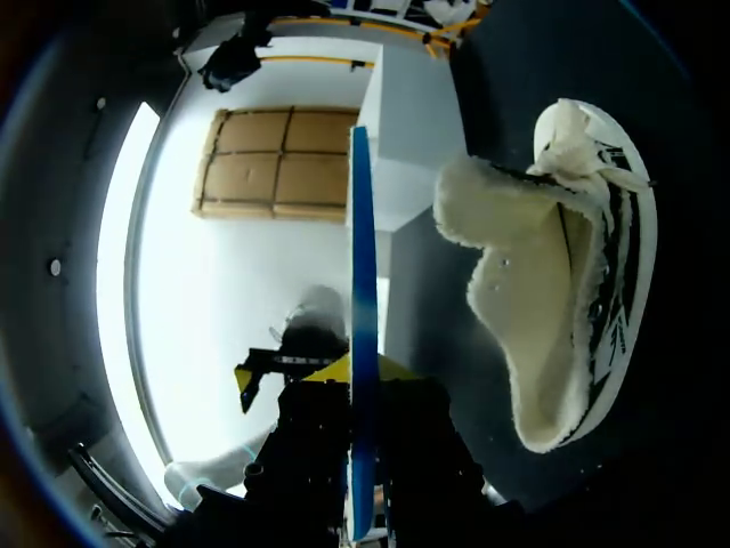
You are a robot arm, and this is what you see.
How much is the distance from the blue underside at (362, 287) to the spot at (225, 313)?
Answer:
Around 1576 millimeters.
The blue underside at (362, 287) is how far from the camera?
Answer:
Around 85 millimeters.
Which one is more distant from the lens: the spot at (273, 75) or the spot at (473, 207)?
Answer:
The spot at (273, 75).
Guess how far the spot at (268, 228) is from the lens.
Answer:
Around 1411 millimeters.
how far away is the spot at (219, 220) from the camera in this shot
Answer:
Around 1356 millimeters.
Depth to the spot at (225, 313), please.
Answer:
Around 1352 millimeters.
